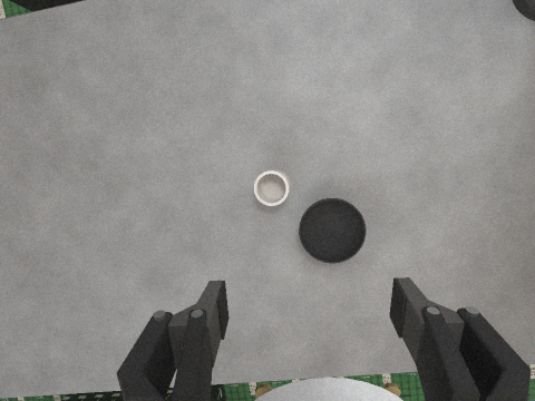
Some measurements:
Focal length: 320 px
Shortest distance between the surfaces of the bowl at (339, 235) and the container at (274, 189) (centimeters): 3.0
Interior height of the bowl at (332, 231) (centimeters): 2.9
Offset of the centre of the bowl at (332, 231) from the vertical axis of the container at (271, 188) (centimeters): 9.4
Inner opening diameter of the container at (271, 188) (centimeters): 3.7
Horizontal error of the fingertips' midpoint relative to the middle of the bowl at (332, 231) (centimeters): 3.9
